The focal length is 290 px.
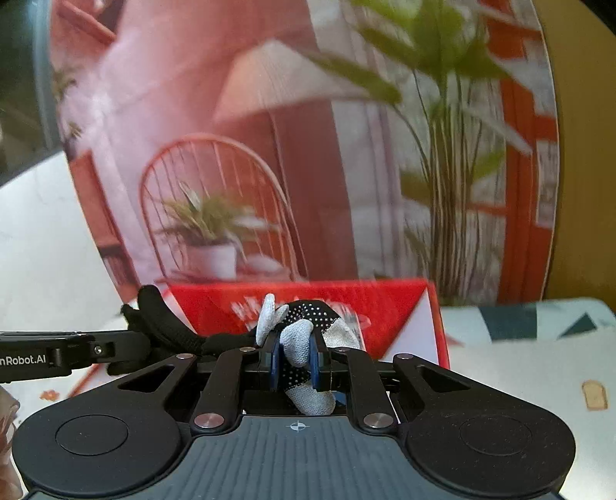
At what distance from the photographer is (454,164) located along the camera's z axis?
38.2cm

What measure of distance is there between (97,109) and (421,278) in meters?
0.884

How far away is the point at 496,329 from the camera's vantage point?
320mm

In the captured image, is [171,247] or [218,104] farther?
[171,247]

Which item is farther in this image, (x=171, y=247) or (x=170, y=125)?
(x=171, y=247)

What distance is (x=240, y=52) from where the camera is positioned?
394 millimetres

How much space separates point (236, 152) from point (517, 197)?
0.510m

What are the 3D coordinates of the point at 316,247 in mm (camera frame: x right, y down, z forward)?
(41, -41, 560)

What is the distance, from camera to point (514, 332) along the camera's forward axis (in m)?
0.302

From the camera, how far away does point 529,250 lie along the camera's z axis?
1.274 feet

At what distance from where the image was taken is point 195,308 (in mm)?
342

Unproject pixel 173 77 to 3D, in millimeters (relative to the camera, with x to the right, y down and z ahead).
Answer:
(-248, -388, 451)

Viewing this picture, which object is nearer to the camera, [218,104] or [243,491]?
[243,491]

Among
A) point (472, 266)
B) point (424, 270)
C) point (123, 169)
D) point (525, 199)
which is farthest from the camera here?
point (123, 169)

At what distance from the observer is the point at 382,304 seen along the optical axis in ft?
0.865

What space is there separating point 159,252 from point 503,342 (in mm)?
779

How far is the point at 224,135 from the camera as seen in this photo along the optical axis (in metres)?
0.491

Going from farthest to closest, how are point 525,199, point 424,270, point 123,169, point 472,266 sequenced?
point 123,169 → point 424,270 → point 472,266 → point 525,199

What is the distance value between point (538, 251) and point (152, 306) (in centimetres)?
57.6

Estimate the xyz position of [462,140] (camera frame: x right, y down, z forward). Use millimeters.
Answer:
(258, -198, 358)

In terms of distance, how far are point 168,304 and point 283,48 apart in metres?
0.432

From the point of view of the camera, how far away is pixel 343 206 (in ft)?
1.626

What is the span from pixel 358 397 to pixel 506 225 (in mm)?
486
